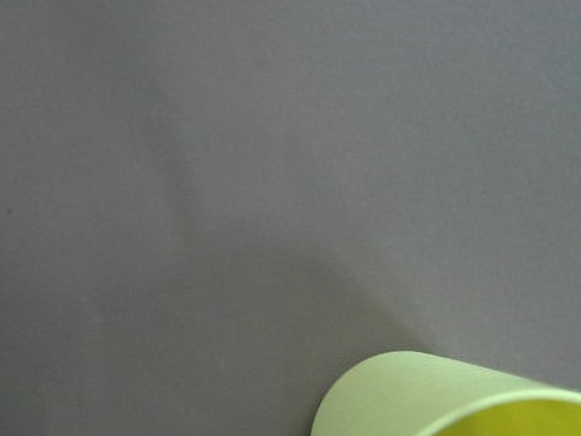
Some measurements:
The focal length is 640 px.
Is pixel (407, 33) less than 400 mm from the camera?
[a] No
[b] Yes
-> b
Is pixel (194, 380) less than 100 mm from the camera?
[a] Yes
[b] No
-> b
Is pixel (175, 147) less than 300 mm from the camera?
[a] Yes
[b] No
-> a
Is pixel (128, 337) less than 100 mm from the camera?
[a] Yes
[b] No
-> b
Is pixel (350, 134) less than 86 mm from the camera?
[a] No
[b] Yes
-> a
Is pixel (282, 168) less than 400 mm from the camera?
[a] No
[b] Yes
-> b
